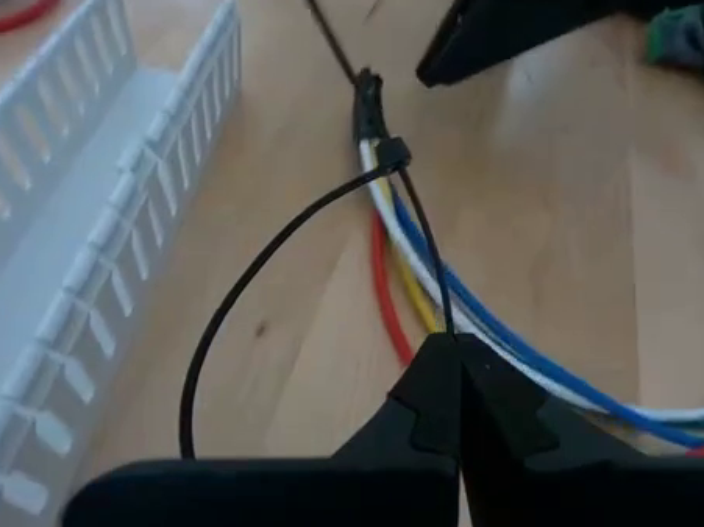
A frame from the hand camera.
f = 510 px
Of point [643, 24] and point [504, 13], which sits deeper in the scene?
point [643, 24]
What is the range offset of point [53, 102] behind point [208, 452]?
47 millimetres
Tell me the distance from the camera to point [38, 236].
196 millimetres
Can you tell how far point [528, 194] is from the camera?
240 millimetres
need distance point [208, 452] to point [643, 24]
415 millimetres
